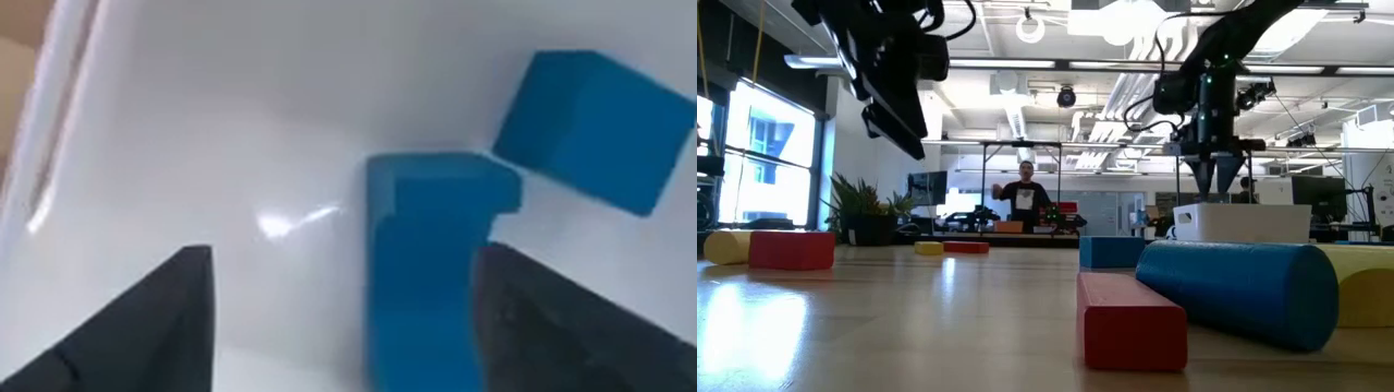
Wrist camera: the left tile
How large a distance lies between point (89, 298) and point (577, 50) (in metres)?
0.135

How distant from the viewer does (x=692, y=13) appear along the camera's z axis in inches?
8.60

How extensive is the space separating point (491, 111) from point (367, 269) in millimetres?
53

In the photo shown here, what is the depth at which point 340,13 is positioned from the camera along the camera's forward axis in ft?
0.657

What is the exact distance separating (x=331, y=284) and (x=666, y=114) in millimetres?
92

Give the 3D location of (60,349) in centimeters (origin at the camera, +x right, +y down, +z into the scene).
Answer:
(-2.7, 1.4, 7.4)

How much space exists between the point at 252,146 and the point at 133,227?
37mm

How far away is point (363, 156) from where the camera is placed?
0.210 m

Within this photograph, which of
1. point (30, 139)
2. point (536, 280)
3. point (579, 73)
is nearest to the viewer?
point (536, 280)

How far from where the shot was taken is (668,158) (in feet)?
0.628

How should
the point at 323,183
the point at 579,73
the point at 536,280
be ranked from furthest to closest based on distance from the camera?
1. the point at 323,183
2. the point at 579,73
3. the point at 536,280

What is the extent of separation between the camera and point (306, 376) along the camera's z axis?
21.7 cm

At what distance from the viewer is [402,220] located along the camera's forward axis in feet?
0.639

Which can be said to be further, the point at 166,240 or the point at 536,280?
the point at 166,240

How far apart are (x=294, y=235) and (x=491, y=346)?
116mm

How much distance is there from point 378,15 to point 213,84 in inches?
1.79

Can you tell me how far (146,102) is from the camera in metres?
0.195

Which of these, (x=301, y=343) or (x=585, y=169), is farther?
(x=301, y=343)

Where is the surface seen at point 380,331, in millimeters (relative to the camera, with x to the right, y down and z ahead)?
(7, 33, 202)

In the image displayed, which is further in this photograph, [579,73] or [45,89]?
[579,73]

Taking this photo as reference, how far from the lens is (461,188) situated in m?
0.188

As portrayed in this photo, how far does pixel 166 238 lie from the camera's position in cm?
20.3

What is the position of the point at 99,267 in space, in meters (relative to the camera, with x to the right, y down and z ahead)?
(-0.064, 0.018, 0.201)
